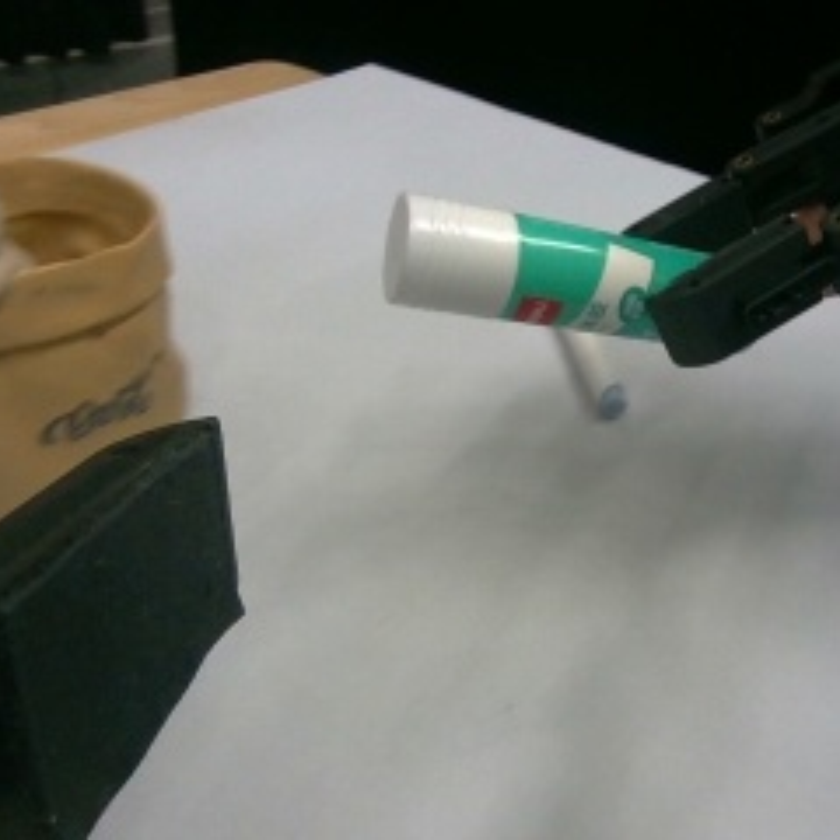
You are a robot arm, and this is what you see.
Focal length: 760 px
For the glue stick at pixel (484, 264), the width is 2.3cm.
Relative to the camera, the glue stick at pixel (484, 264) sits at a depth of 16.8cm.
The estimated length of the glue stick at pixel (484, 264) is 6.2cm.
